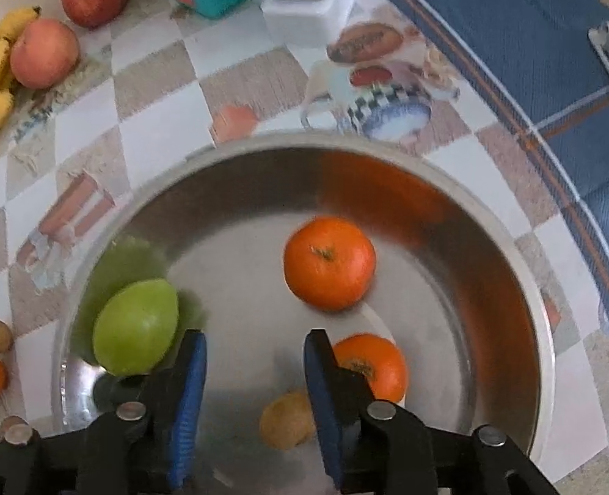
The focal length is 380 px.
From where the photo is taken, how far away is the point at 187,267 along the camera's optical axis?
0.640 feet

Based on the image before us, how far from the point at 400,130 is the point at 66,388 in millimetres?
229

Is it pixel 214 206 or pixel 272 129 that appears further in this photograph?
pixel 272 129

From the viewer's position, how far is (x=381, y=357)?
0.139 meters

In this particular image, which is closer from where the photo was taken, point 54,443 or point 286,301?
point 54,443

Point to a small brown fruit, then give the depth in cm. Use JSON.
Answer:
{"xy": [284, 419], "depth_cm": 14.4}

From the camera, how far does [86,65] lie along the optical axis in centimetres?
28.0

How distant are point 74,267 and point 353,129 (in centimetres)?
19.7

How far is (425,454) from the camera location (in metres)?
0.065

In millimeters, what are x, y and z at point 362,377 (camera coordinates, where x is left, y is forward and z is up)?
(-16, 94, -34)

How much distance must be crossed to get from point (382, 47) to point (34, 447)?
10.27 inches

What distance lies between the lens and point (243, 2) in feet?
0.853

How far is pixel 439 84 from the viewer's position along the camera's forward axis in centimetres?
20.2

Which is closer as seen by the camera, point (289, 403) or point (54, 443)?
point (54, 443)

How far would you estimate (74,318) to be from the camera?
0.168 metres

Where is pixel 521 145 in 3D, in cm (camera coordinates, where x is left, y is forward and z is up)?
(-12.5, 18.1, 5.6)

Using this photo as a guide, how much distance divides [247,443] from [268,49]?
24.6 centimetres

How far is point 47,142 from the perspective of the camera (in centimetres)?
25.7
